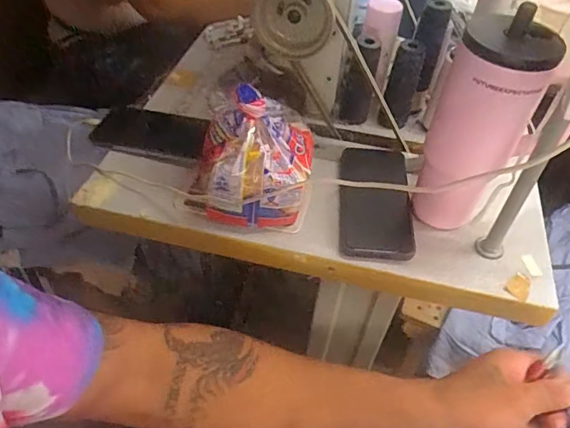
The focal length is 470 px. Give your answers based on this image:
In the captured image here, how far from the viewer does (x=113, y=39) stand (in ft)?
2.997

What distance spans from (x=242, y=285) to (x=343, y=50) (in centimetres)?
75.8

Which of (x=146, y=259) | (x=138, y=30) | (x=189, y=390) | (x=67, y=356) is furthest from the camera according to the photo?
(x=146, y=259)

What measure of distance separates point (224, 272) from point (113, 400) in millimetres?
852

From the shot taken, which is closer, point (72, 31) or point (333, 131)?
point (333, 131)

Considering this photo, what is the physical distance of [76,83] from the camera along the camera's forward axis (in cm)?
93.1

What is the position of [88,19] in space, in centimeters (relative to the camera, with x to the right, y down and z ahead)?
(-38.4, -38.1, 92.3)

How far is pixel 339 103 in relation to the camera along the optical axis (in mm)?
651

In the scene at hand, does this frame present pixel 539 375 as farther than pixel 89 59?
No

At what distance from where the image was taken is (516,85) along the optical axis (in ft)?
1.299

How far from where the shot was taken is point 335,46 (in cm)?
56.8

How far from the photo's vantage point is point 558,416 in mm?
388

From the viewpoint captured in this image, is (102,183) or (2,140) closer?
(102,183)

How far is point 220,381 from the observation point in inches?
15.06

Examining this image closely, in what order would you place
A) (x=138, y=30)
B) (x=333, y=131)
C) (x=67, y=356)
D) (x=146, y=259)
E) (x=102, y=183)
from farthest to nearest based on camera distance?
1. (x=146, y=259)
2. (x=138, y=30)
3. (x=333, y=131)
4. (x=102, y=183)
5. (x=67, y=356)

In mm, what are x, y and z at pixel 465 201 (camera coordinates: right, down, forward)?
(196, -13, 510)

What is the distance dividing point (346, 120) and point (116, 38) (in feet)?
1.727

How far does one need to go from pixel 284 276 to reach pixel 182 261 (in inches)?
10.72

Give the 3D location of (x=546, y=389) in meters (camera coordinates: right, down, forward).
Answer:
(0.215, 0.144, 0.386)

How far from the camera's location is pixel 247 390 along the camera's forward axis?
38.4 cm

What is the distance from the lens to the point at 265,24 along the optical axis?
1.749 feet

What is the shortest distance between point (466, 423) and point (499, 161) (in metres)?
0.247

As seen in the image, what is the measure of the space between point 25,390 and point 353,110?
51.0 cm
